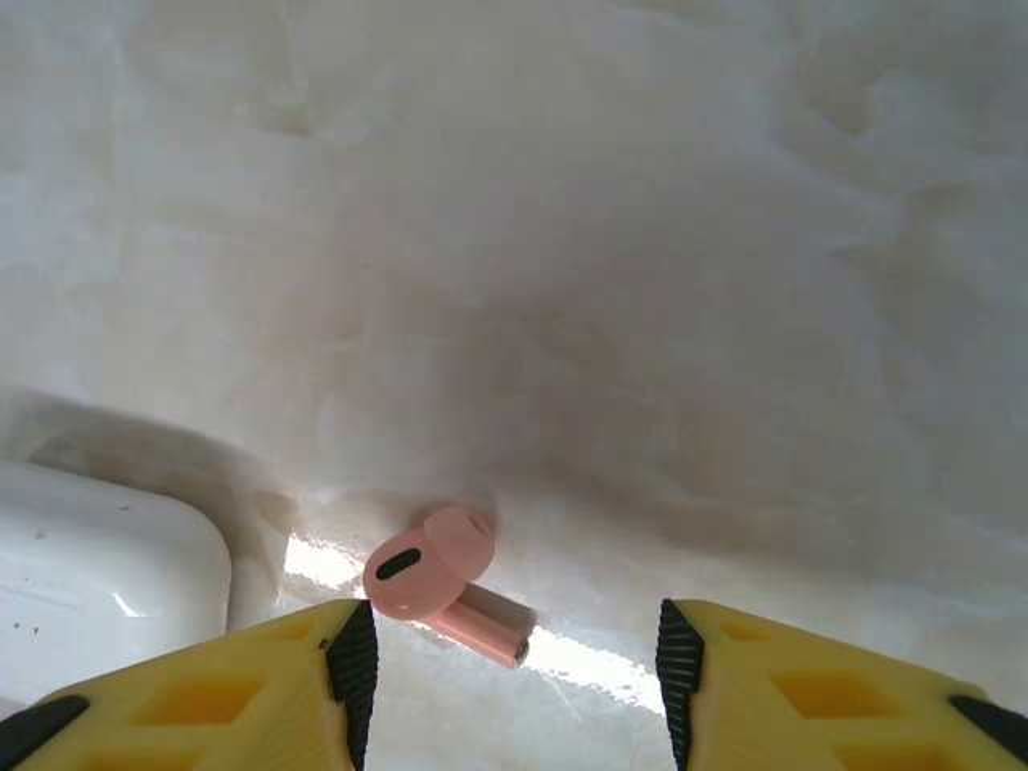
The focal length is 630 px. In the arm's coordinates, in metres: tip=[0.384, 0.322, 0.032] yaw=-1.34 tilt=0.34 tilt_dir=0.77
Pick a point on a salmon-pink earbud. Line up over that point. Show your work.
Salmon-pink earbud: pixel (437, 579)
Where the gripper would land: (538, 571)
Error right in the image ≈ -0.016 m
Error up in the image ≈ 0.001 m
Image right, in the arm's axes = (cos(yaw), sin(yaw)) = (cos(-1.34), sin(-1.34)) = (0.229, -0.973)
Image up, in the arm's axes = (-sin(yaw), cos(yaw)) = (0.973, 0.229)
Move = error right * image right + error up * image up = -0.016 * (0.229, -0.973) + 0.001 * (0.973, 0.229) = (-0.003, 0.016) m
Target = tip + move = (0.384, 0.322) + (-0.003, 0.016) = (0.381, 0.338) m
Distance to move = sqrt((-0.003)^2 + 0.016^2) = 0.016 m
Lined up before moving (within 0.02 m)? 0.016 < 0.02, so yes
